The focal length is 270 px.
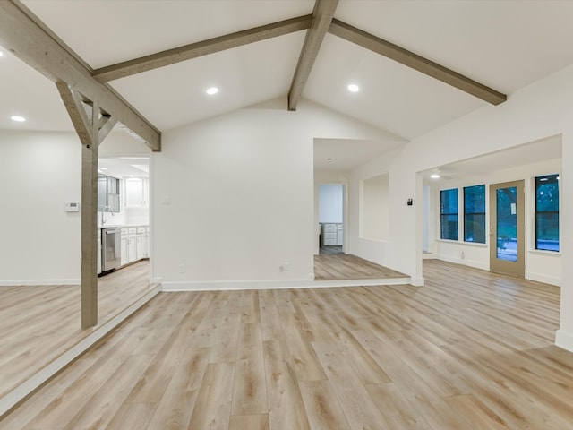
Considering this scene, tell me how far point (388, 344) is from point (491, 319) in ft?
5.26

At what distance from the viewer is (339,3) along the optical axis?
2537mm

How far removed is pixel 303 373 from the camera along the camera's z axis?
6.66ft

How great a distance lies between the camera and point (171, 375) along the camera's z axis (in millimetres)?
1988

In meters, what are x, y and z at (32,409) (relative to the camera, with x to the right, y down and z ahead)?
(-1.57, 1.21, 1.64)

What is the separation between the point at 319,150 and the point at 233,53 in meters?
2.74

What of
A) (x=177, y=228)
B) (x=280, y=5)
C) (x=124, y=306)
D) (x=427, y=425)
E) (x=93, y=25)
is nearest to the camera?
(x=427, y=425)

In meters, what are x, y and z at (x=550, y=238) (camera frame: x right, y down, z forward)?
(4.97, 0.45, 5.00)

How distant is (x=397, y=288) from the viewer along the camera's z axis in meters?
4.42

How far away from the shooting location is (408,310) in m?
3.41

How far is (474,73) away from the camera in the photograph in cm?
288

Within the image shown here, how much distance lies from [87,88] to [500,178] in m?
7.46

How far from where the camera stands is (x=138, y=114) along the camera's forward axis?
139 inches

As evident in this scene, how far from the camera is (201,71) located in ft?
10.2

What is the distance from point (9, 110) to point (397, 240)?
6166mm

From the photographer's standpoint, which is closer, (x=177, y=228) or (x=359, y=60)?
(x=359, y=60)

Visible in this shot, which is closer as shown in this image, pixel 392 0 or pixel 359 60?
pixel 392 0

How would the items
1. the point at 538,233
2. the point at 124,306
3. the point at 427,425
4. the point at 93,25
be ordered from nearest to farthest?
the point at 427,425 < the point at 93,25 < the point at 124,306 < the point at 538,233

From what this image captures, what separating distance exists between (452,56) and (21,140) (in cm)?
604

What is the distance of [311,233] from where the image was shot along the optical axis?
14.6ft

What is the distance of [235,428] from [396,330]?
6.42ft

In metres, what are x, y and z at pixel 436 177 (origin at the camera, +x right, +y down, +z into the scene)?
(3.98, -0.99, 7.03)

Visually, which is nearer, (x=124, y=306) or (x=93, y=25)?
(x=93, y=25)
